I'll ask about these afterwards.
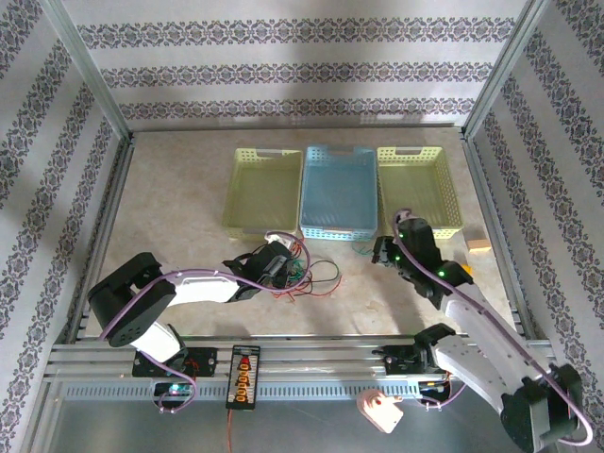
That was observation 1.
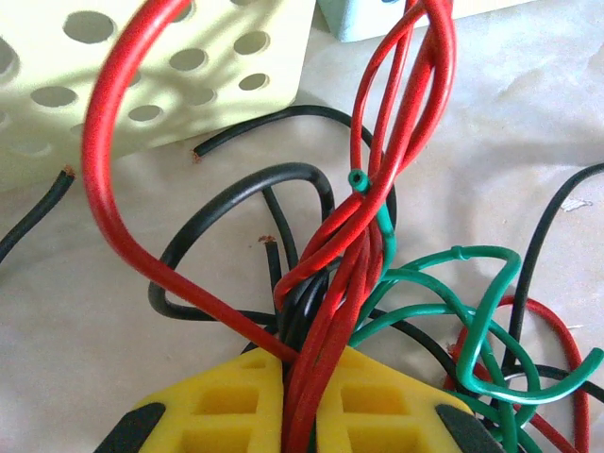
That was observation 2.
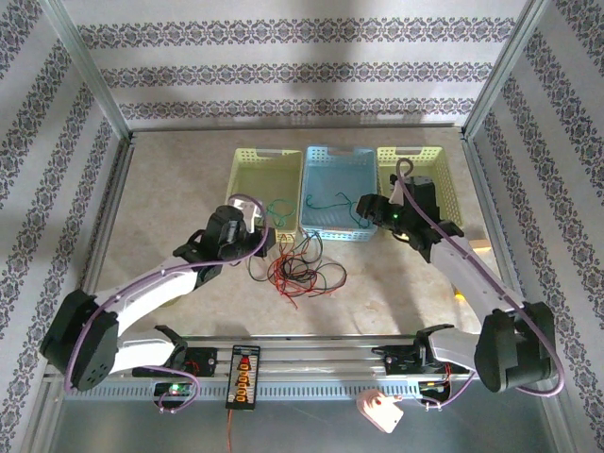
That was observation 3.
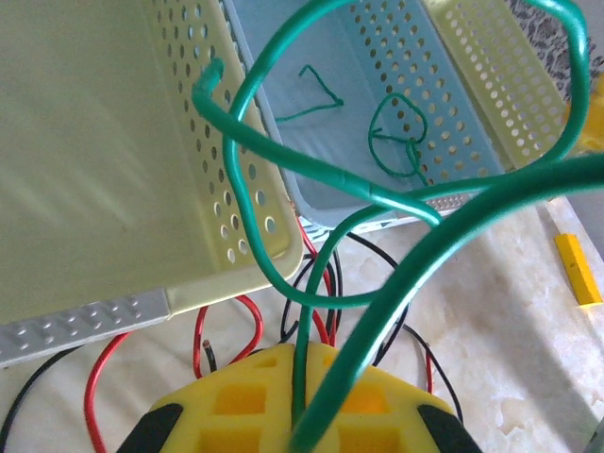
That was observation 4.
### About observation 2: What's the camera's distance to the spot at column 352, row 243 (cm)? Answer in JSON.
{"estimate_cm": 7.7}

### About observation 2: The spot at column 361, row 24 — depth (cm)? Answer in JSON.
{"estimate_cm": 12.1}

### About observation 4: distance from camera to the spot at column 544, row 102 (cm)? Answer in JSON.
{"estimate_cm": 45.8}

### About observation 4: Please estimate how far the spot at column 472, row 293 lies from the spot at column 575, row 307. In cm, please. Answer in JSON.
{"estimate_cm": 19.6}

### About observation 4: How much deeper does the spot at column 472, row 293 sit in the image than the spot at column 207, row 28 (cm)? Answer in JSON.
{"estimate_cm": 14.4}

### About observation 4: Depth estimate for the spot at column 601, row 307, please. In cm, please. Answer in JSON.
{"estimate_cm": 47.7}

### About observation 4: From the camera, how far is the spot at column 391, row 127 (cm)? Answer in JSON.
{"estimate_cm": 37.0}

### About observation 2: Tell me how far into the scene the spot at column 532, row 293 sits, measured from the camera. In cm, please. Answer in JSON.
{"estimate_cm": 11.6}

